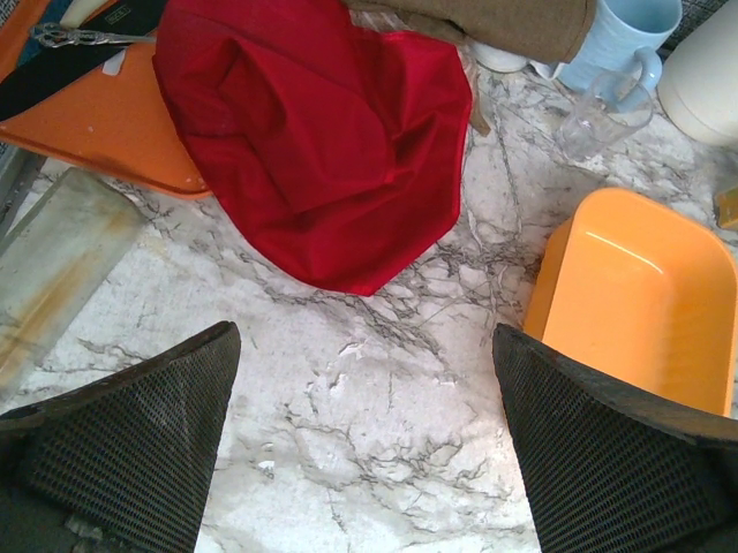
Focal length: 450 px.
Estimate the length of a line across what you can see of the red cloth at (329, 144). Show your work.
Real size ≈ 25.6 cm
Edges: (177, 128), (461, 159)
Size in pixels = √((461 - 177)² + (159 - 128)²) = 286 px
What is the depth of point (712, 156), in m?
0.508
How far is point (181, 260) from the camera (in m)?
0.365
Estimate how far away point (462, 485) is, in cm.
35.8
